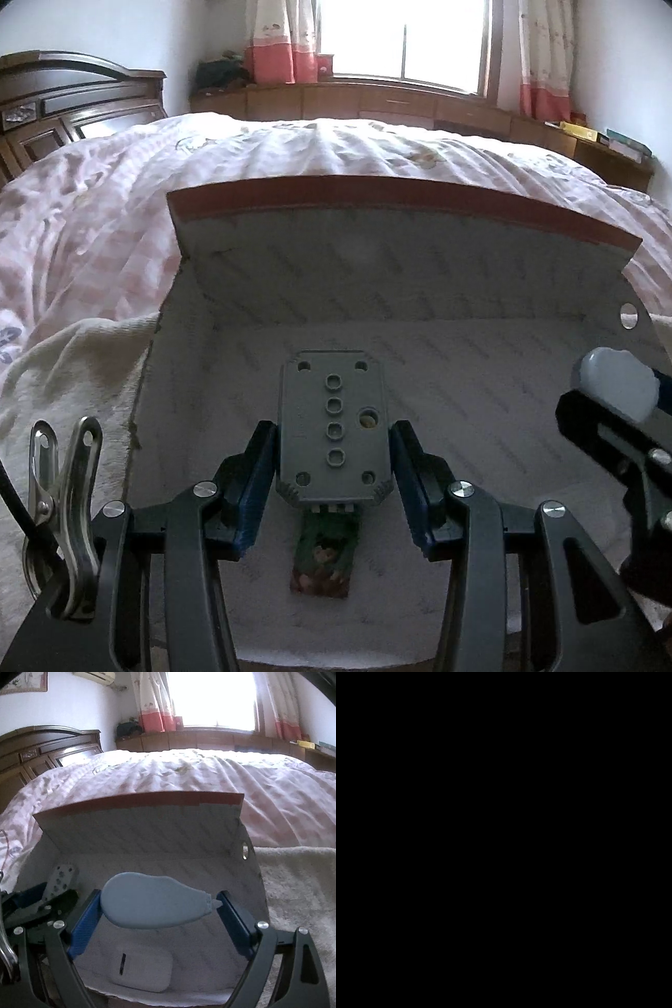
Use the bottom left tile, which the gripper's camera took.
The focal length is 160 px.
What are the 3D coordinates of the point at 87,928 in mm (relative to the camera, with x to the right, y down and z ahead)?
(-47, 52, 73)

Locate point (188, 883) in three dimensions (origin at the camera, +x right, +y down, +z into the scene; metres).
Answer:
(0.023, 0.049, 0.171)

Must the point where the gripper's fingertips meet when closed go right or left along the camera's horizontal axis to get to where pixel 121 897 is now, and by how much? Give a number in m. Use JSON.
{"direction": "left", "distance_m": 0.025}

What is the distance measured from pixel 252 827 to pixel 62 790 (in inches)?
25.26

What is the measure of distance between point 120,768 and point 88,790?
0.180 meters

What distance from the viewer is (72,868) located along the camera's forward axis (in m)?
0.164

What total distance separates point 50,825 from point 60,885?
0.094m

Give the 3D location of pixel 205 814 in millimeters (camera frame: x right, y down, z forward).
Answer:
(38, -26, 156)

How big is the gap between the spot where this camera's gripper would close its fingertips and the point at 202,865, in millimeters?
76

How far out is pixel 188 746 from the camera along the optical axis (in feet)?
6.209

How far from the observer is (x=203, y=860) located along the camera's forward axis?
190mm

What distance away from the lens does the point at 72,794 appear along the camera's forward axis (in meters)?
0.400

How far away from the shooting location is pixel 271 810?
0.795ft

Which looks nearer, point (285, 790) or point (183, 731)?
point (285, 790)

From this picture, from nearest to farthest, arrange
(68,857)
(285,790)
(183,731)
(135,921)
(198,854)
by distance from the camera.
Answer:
(135,921) < (198,854) < (68,857) < (285,790) < (183,731)

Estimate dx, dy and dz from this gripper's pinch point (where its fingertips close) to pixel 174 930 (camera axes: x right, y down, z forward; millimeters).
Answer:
(13, 45, 9)

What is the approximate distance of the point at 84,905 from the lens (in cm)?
8.3

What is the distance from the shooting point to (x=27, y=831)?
1.233 feet

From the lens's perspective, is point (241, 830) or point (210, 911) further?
point (241, 830)

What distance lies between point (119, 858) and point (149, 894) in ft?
0.402

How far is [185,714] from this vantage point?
1.989m

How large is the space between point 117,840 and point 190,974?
0.571 ft

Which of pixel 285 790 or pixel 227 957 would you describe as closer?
pixel 227 957

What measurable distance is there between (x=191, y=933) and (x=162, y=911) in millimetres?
65

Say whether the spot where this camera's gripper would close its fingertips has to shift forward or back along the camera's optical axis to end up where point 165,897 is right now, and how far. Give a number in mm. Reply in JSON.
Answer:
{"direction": "back", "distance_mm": 29}

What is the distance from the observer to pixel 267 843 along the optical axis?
0.673ft

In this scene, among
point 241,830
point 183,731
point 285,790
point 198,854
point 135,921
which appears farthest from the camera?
point 183,731
